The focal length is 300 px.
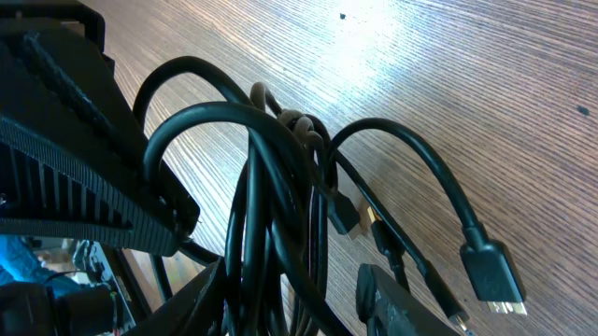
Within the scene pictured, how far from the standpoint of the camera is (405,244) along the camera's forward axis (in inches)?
7.87

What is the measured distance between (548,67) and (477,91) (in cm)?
3.7

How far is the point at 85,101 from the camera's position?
9.4cm

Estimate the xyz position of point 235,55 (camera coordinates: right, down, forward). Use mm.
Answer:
(-65, -121, 328)

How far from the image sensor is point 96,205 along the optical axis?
9.8 centimetres

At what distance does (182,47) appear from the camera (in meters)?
0.389

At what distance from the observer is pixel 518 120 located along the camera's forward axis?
18.0 centimetres

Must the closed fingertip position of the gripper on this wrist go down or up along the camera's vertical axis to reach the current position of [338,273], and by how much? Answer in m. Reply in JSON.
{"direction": "down", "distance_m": 0.051}

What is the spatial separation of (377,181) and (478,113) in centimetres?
8.1

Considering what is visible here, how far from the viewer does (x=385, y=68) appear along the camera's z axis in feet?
0.755

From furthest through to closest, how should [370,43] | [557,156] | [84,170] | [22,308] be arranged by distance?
[22,308] → [370,43] → [557,156] → [84,170]

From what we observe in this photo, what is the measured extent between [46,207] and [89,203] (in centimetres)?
1.6

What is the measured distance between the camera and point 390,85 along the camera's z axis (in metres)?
0.227

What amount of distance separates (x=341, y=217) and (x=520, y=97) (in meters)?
0.134

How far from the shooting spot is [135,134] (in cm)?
10.0

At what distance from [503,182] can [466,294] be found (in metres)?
0.075

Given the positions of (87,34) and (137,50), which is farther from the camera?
(137,50)

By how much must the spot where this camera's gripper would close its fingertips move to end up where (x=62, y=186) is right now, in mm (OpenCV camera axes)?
(-74, -29, 1)

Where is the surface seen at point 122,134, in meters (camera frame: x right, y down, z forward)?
(-0.056, -0.010, 0.097)

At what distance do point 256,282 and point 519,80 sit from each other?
0.193 metres

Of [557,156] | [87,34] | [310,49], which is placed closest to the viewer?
[87,34]

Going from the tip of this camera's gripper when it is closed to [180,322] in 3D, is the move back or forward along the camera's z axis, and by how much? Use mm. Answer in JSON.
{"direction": "back", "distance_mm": 35}

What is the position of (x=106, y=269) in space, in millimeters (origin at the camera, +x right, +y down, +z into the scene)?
(-270, 146, 428)

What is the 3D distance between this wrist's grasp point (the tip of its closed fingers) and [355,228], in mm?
149

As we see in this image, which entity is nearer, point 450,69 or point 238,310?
point 238,310

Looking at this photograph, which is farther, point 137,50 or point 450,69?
point 137,50

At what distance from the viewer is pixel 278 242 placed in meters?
0.087
